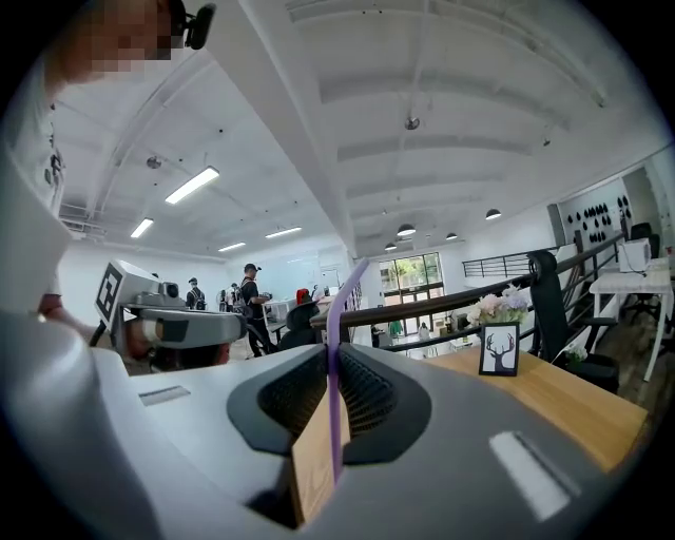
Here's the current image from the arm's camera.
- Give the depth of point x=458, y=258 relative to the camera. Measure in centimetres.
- 649.5 centimetres
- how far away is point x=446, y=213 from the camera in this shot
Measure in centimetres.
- 599.5 centimetres
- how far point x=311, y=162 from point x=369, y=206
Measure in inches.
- 182.4 inches
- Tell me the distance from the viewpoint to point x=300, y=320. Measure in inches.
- 39.0 inches
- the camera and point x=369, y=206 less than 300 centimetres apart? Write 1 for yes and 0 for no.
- 0
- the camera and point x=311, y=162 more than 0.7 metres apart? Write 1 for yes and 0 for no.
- 1
